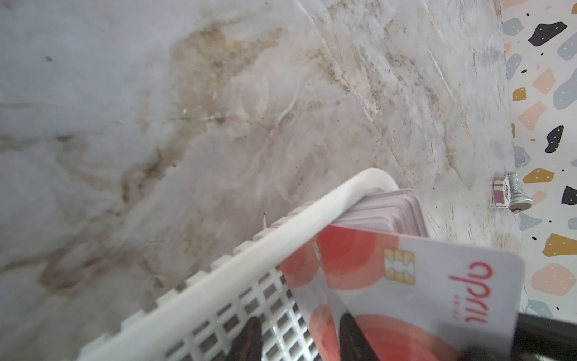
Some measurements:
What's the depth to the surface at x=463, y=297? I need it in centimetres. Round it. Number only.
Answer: 6
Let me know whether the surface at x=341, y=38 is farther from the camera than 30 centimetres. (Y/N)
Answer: N
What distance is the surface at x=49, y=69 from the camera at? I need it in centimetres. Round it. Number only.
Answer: 7
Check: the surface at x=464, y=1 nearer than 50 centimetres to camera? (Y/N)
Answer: Y
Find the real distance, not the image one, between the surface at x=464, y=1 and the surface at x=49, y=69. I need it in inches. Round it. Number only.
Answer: 15
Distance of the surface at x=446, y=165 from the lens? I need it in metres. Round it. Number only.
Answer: 0.23
